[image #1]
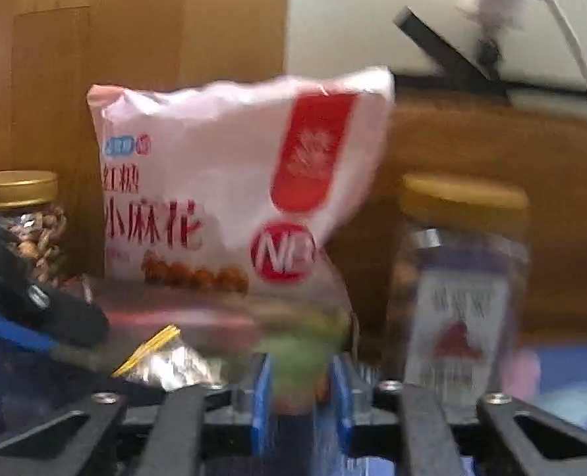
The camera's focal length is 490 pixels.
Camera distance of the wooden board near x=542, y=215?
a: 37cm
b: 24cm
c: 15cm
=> a
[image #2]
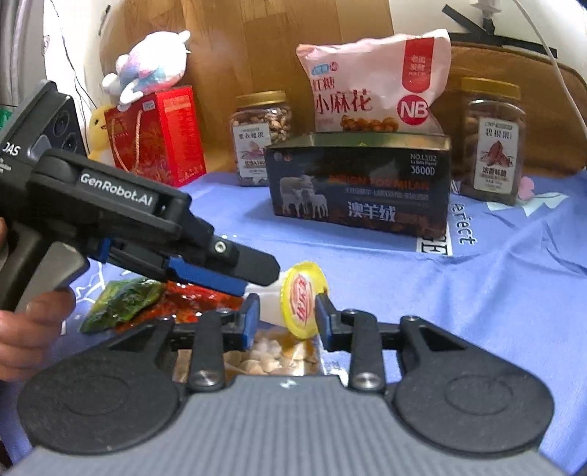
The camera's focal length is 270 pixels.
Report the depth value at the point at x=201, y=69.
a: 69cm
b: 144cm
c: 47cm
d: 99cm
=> c
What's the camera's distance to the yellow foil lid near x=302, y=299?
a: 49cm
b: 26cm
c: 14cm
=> c
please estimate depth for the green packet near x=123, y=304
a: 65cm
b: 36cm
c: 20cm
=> c
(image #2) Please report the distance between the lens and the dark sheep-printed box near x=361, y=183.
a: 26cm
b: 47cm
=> a
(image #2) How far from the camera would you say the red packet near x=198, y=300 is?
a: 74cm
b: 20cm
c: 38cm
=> b
